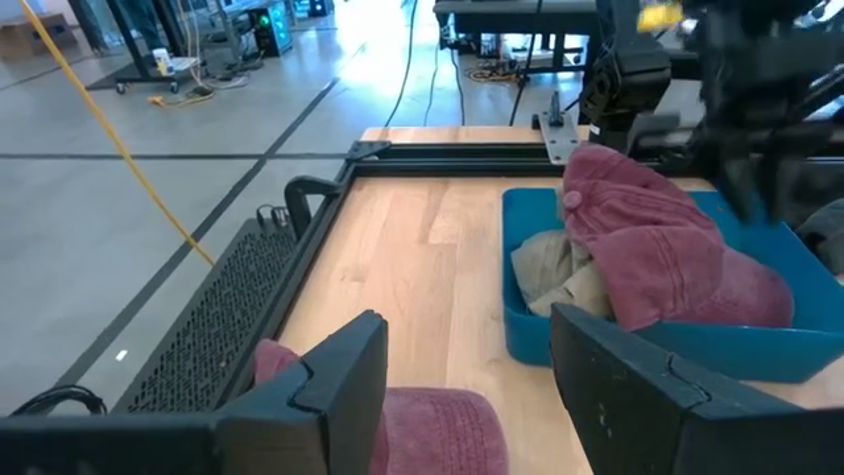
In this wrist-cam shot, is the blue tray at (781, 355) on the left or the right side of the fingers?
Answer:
right
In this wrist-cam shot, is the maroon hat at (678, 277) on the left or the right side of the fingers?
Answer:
right
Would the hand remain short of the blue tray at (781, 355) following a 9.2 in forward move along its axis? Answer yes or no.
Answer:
no
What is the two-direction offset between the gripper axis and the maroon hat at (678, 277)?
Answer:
6.2 in to the right, then 2.5 in down
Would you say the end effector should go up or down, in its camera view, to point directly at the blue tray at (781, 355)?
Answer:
down
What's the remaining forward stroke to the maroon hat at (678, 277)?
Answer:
about 6.4 in
